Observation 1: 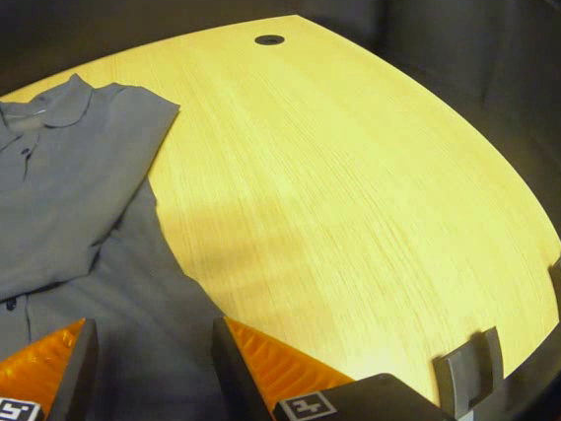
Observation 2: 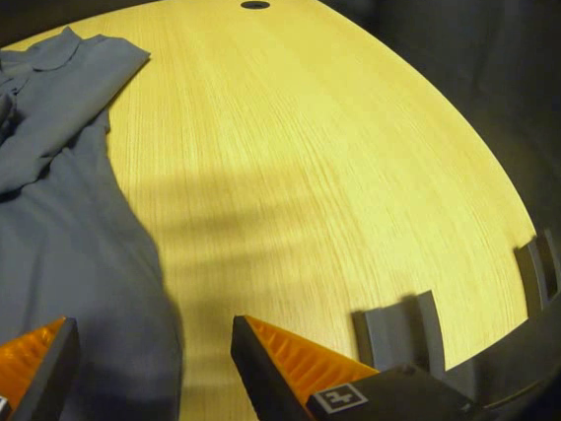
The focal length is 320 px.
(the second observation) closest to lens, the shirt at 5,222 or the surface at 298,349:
the surface at 298,349
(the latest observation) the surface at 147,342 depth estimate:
167 millimetres
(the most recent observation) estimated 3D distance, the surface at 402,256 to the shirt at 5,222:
332 millimetres
